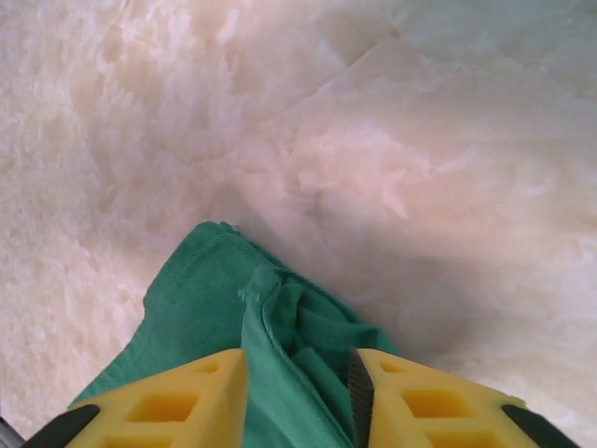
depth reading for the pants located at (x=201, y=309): 25.1cm
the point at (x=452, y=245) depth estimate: 18.0cm
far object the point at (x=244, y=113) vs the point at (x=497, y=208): The point at (x=244, y=113)
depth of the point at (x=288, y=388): 18.5cm
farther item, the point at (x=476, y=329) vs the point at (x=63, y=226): The point at (x=63, y=226)
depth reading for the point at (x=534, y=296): 16.1cm
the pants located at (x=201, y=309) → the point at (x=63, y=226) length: 27.1cm
